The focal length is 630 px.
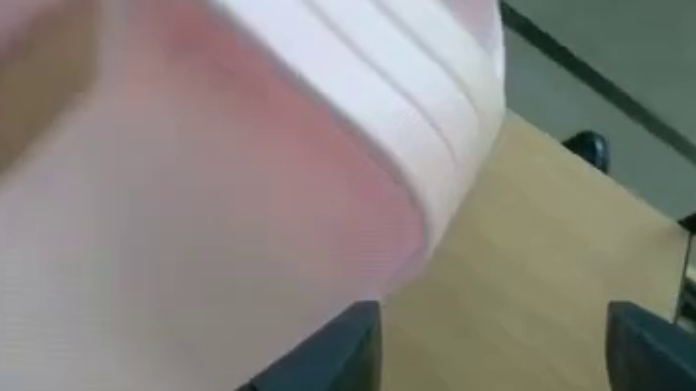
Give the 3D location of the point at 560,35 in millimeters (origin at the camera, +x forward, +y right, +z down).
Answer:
(1641, 570, -432)

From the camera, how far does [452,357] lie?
0.196 m

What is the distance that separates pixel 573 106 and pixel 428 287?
1.511 meters

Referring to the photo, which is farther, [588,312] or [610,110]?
[610,110]

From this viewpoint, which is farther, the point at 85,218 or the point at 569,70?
the point at 569,70

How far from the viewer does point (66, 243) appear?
0.156 metres

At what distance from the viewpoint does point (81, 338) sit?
0.149 m

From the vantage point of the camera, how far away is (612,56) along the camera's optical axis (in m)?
1.671

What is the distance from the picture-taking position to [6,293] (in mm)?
147

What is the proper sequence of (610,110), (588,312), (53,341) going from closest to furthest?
(53,341), (588,312), (610,110)

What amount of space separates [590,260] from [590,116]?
148.3cm

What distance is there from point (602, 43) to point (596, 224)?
1.632 m

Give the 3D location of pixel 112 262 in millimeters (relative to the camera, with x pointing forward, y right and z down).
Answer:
(158, -54, 16)

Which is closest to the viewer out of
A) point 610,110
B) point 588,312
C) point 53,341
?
point 53,341

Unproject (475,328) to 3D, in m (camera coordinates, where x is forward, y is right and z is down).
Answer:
(0.201, 0.042, 0.044)

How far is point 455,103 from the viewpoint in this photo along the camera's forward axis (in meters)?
0.173

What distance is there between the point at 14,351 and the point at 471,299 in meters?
0.126

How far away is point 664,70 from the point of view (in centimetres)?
171.9

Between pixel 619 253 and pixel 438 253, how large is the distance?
0.079 meters

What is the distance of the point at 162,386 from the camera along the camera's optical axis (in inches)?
5.96

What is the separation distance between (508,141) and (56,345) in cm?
16.2

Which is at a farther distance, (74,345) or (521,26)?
(521,26)

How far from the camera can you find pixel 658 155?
1.616 meters
